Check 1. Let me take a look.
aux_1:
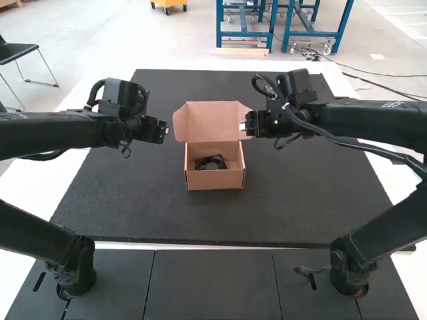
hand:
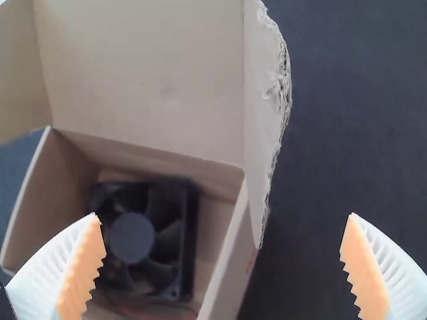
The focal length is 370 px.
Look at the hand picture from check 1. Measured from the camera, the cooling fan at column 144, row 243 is 28 centimeters away.
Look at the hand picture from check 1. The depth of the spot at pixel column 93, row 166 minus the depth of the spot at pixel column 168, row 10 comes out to 16 centimeters.
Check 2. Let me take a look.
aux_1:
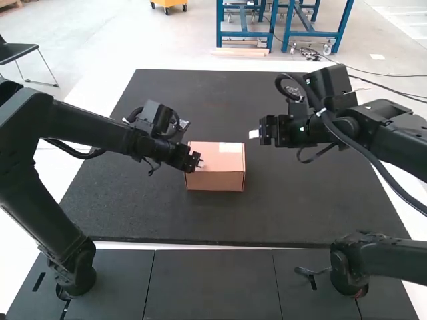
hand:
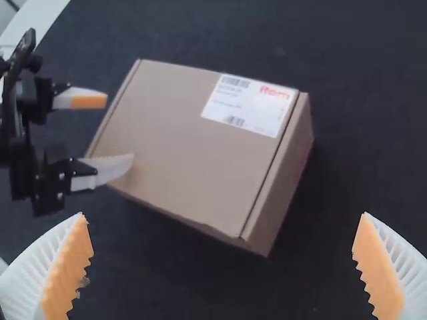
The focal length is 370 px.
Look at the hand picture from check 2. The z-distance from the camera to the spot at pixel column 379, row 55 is 38 centimeters.
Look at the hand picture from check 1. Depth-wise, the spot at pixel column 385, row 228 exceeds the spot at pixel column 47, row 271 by 17 centimeters.
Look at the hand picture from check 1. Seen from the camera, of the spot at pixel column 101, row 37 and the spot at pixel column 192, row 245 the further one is the spot at pixel column 192, row 245.
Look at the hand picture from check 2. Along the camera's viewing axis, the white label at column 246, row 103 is 29 centimeters out.
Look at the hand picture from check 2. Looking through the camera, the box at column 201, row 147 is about 29 centimeters away.
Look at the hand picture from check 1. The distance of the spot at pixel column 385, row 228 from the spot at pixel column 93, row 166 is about 27 centimeters.
